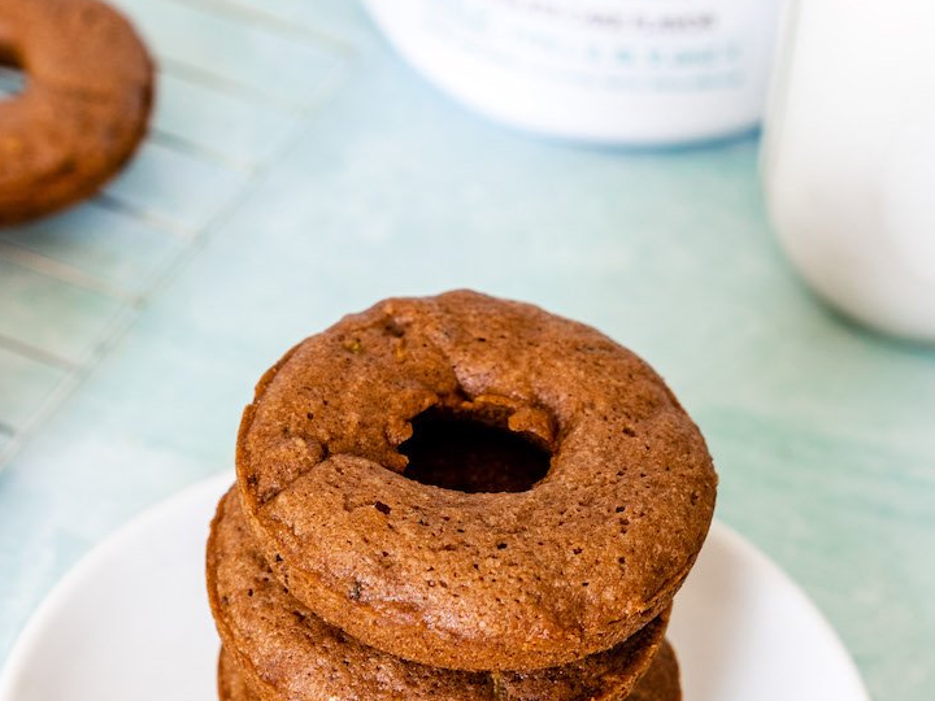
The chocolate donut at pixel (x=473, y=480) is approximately 3.1 inches in width.
